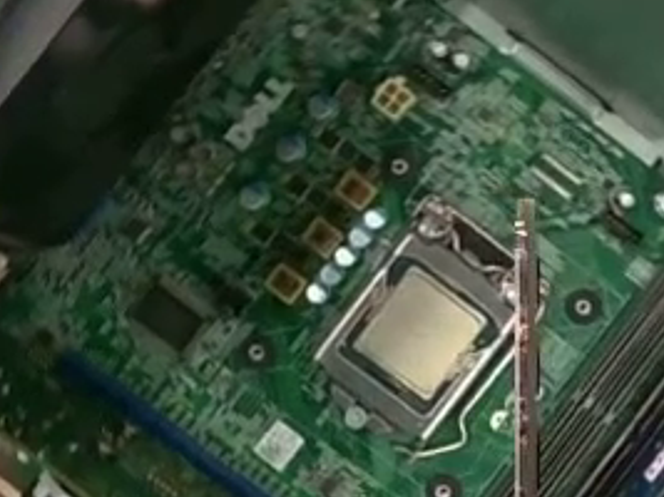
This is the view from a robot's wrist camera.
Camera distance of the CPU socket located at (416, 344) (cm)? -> 31.4 cm
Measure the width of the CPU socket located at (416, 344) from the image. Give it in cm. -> 4.9 cm
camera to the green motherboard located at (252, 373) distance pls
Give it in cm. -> 31.7 cm
